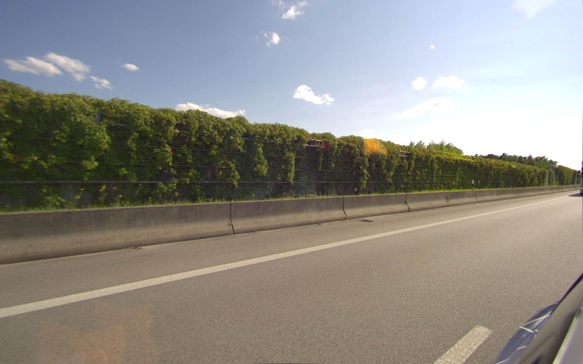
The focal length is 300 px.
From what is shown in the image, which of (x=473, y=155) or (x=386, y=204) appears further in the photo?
(x=473, y=155)

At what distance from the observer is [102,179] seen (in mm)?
8003

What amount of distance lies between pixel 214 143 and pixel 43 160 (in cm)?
451

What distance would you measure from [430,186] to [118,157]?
1895 cm

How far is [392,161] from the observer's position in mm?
17075

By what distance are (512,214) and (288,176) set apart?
33.0 ft

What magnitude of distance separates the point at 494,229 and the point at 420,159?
10752 millimetres

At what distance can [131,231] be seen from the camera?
6.78 metres

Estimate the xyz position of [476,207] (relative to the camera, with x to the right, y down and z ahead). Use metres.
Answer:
(10.81, 1.58, 17.23)

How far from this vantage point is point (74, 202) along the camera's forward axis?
7.65 metres

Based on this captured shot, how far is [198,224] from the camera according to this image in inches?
308

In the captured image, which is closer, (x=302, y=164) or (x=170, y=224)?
(x=170, y=224)

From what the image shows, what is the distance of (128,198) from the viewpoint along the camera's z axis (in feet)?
27.9

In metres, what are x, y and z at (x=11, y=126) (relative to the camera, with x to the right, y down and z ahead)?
(-6.30, -1.14, 6.87)

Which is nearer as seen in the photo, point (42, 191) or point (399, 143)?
point (42, 191)

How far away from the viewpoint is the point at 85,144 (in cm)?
753

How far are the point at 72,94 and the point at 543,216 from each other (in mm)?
17371

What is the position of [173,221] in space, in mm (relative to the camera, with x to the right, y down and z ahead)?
(-2802, 1023, 7433)

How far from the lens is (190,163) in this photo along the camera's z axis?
9.46 metres

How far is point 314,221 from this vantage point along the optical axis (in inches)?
410

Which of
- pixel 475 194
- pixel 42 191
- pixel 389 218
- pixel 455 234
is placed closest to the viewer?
pixel 42 191

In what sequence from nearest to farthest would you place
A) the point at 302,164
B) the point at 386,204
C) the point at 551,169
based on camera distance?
the point at 302,164 < the point at 386,204 < the point at 551,169

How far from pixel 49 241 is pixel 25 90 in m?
3.69
